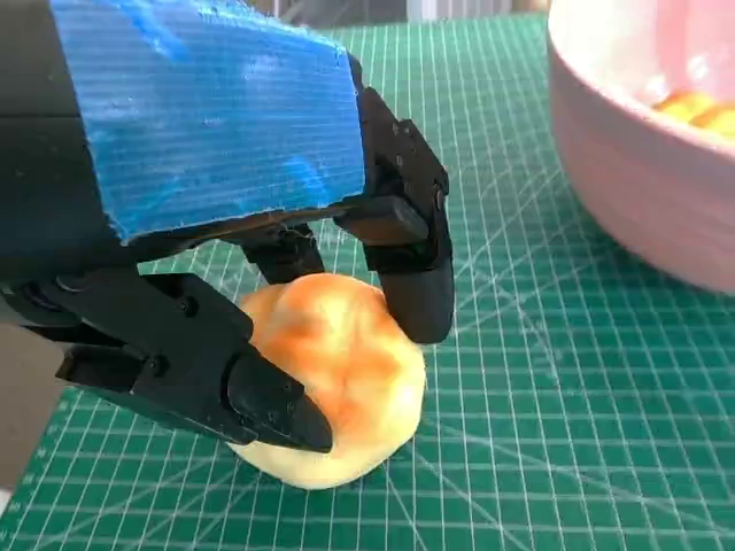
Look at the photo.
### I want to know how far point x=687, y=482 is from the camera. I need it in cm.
14.9 centimetres

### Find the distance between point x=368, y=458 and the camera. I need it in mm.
136 millimetres

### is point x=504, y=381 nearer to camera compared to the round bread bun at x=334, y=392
No

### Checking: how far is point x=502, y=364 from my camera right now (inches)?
7.2 inches

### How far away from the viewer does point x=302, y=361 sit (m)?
0.138 metres

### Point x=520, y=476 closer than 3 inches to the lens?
No

